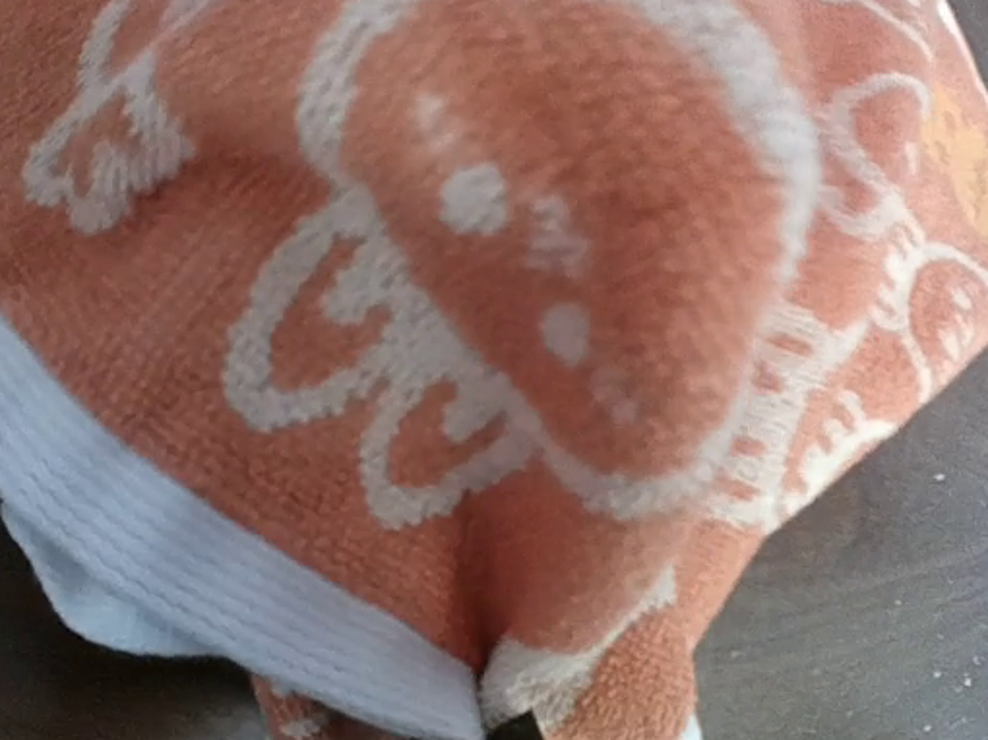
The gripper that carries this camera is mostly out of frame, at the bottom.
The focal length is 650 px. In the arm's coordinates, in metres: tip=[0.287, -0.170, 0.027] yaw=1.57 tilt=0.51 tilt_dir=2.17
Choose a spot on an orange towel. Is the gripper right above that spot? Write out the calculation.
Orange towel: at (400, 281)
Going straight down, the gripper lands at: (430, 660)
Gap right in the picture ≈ -0.011 m
Gap up in the picture ≈ 0.067 m
Picture right, in the arm's axes = (cos(yaw), sin(yaw)) = (cos(1.57), sin(1.57)) = (0.001, 1.000)
Picture up, in the arm's axes = (-sin(yaw), cos(yaw)) = (-1.000, 0.001)
Move = gap right × picture right + gap up × picture up = -0.011 × (0.001, 1.000) + 0.067 × (-1.000, 0.001) = (-0.067, -0.011) m
Goal = tip + move = (0.287, -0.170) + (-0.067, -0.011) = (0.220, -0.181) m
Length of the move = √((-0.067)² + (-0.011)²) = 0.068 m
Lined up (within 0.02 m)? 0.068 ≥ 0.02, so no
